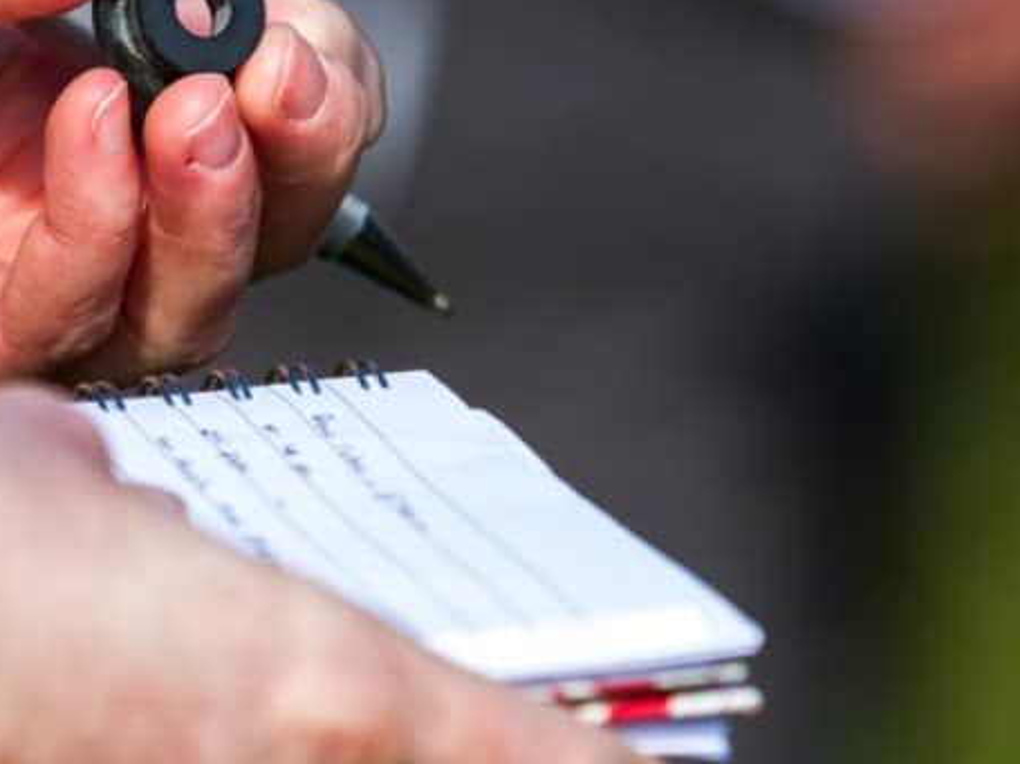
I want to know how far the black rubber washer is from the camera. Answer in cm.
51.5 centimeters from the camera.
